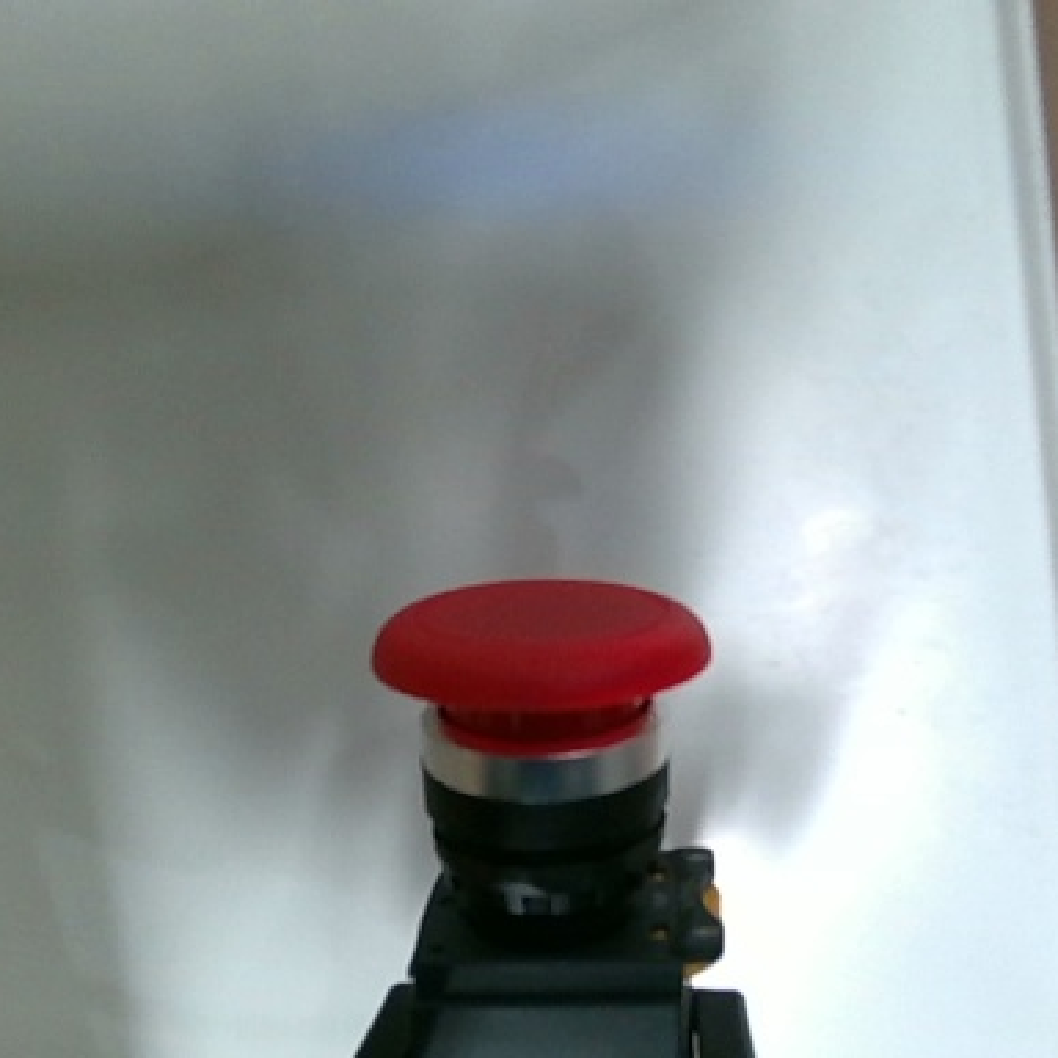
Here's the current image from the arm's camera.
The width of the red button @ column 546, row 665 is 39 mm.
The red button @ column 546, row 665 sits 120 mm from the camera.
